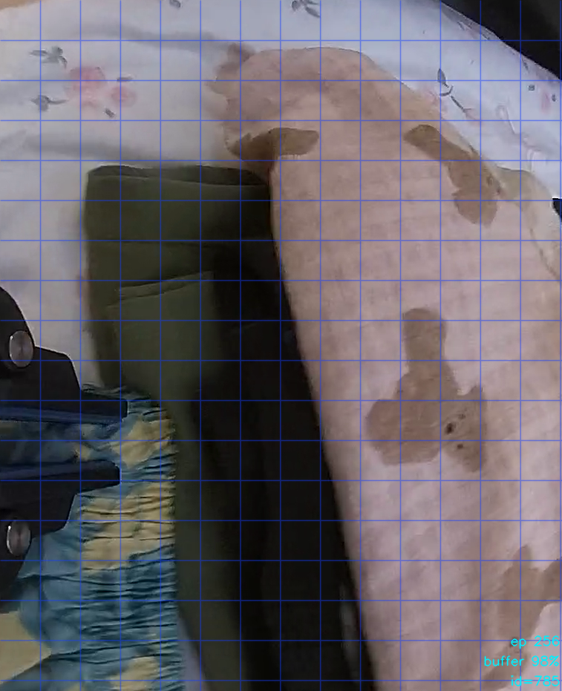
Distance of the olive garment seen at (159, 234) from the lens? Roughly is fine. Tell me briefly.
Maybe 119 millimetres.
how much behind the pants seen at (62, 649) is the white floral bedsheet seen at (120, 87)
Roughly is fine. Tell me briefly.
50 millimetres.
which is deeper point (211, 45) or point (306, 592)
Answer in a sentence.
Point (211, 45) is deeper.
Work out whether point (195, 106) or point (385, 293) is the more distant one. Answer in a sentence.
Point (195, 106) is further away.
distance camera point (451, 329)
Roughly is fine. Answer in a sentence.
It's about 94 millimetres away.
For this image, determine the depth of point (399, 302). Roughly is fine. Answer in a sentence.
The depth is 92 millimetres.
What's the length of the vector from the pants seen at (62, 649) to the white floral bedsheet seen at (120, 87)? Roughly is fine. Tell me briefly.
Somewhere around 183 millimetres.
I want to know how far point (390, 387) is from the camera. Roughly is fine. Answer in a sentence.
I'd say 90 millimetres.
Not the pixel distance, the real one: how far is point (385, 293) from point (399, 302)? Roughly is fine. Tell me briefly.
approx 3 millimetres
